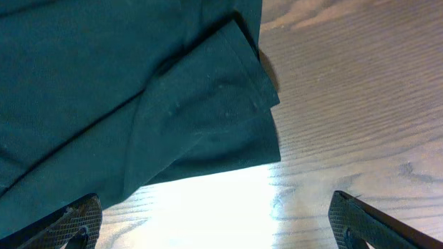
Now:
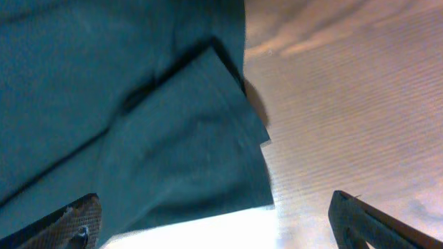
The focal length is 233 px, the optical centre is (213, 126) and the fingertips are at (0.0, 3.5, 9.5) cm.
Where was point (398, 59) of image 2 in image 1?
[396, 34]
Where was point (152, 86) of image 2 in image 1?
[182, 53]
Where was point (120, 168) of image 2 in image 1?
[152, 123]
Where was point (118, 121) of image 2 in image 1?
[152, 83]
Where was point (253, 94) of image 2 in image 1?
[267, 63]
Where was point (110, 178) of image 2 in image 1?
[144, 132]
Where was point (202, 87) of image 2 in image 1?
[224, 55]
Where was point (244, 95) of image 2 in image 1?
[259, 63]
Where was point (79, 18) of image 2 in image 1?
out of view
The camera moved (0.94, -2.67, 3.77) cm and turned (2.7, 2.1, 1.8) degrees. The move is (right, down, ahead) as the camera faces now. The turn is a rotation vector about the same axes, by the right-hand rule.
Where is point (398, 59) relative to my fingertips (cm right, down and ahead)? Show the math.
In image 1: (396, 34)
Lens distortion: small
Corrected for the turn = (396, 34) rotated by (-2.7, -2.1, -1.8) degrees = (377, 43)
Shift in x = 377 - 398 = -21 px
Pixels from centre = 377 - 213 = 164 px
Depth = (focal length * move right - pixels from centre * move ahead) / shift = (233 * 0.94 - 164 * 3.77) / (-21) = (219.02 - 618.28) / (-21) = -399.26 / (-21) = 19.0 cm
Right of the camera: about 15.3 cm
Down from the camera: about -5.6 cm
From the fingertips = (right, down, depth) - fingertips = (15.3, -5.6, 19.0) - (0.0, 3.5, 9.5) = (15.3, -9.1, 9.5) cm
Would closing now pinch that exact spot? no
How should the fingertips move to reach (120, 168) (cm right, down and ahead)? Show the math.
In image 1: (152, 123)
Lens distortion: small
Corrected for the turn = (152, 123) rotated by (-2.7, -2.1, -1.8) degrees = (143, 136)
Shift in y = 136 - 168 = -32 px
Pixels from centre = 136 - 126 = 10 px
Depth = (focal length * move down - pixels from centre * move ahead) / shift = (233 * (-2.67) - 10 * 3.77) / (-32) = (-622.11 - 37.7) / (-32) = -659.81 / (-32) = 20.6 cm
Right of the camera = (x - centre x) * depth / focal length = (120 - 213) * 20.6 / 233 = -8.2 cm
Down from the camera = (y - centre y) * depth / focal length = (168 - 126) * 20.6 / 233 = 3.7 cm
From the fingertips = (right, down, depth) - fingertips = (-8.2, 3.7, 20.6) - (0.0, 3.5, 9.5) = (-8.2, 0.2, 11.1) cm
Would closing now pinch that exact spot? no
